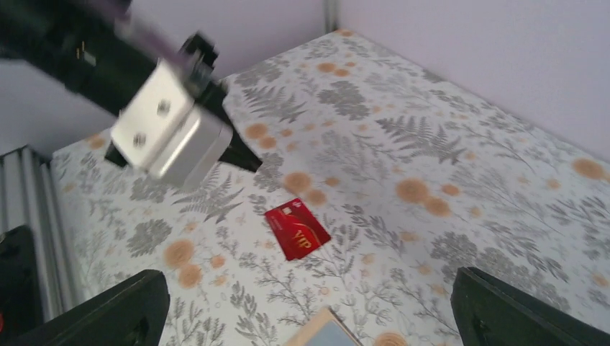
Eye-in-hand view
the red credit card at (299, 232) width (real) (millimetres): 60
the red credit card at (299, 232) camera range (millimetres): 423
